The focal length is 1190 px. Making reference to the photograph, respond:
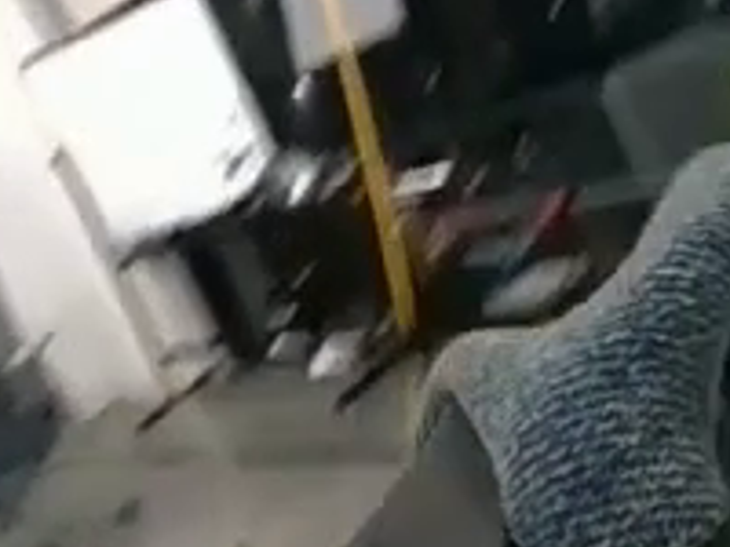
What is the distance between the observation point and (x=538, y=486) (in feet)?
0.255

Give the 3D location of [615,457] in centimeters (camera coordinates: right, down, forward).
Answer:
(1.6, 1.2, 7.7)

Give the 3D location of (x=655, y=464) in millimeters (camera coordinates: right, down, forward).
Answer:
(19, 12, 77)

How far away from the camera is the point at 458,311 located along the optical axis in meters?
2.497

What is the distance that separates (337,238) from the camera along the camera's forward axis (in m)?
2.442

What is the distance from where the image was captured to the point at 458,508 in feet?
0.261

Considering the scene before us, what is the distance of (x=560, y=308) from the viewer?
2.240 meters

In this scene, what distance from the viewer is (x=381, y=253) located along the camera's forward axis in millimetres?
2404

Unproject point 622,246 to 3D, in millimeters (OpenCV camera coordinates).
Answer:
(522, -56, 2369)

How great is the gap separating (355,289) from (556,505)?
240.1cm

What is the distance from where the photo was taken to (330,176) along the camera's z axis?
2392 mm

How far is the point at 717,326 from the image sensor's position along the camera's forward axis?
0.281ft

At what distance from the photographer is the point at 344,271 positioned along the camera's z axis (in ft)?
8.109
